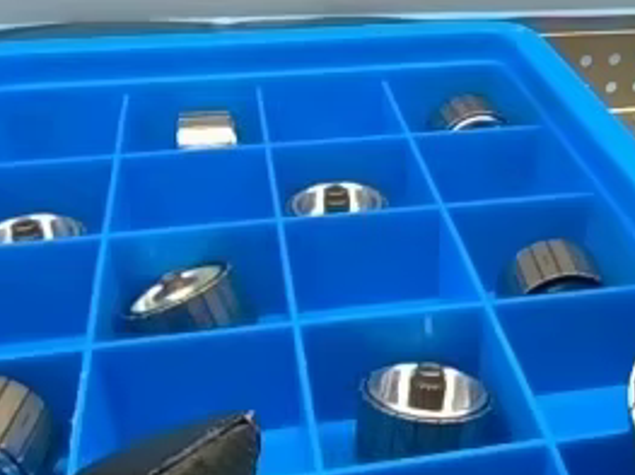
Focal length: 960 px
(1) Please give distance of the spot at (x=522, y=133) from the spot at (x=6, y=324). [cm] Reply in plain English.
Solution: The distance of the spot at (x=522, y=133) from the spot at (x=6, y=324) is about 19 centimeters.
(2) The spot at (x=515, y=336) vs the spot at (x=85, y=227), which is nearer the lens? Reply in plain English.
Solution: Looking at the spot at (x=515, y=336) and the spot at (x=85, y=227), what sits nearer the lens is the spot at (x=515, y=336).
(3) distance from camera to the spot at (x=614, y=124) in cm? Reply in plain English.
Solution: The distance between the camera and the spot at (x=614, y=124) comes out to 32 centimeters.
(4) Which has the lower depth value, the spot at (x=614, y=61) or the spot at (x=522, y=133)? Reply in plain English.
Solution: Between the spot at (x=614, y=61) and the spot at (x=522, y=133), the one closer to the camera is the spot at (x=522, y=133).
